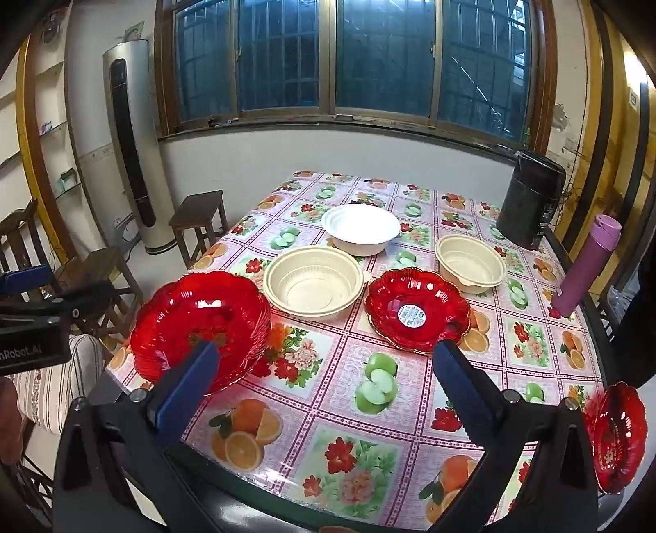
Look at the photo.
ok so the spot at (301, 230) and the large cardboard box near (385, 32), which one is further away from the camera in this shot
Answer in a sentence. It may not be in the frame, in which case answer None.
None

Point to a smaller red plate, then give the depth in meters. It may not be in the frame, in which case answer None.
(416, 313), 0.359 meters

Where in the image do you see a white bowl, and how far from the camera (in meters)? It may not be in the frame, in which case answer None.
(361, 228), 0.505 meters

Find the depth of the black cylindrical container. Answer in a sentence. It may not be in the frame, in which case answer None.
The black cylindrical container has a depth from the camera of 0.452 meters.

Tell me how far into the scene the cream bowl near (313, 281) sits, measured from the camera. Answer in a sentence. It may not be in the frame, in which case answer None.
The cream bowl near (313, 281) lies at roughly 0.418 meters from the camera.

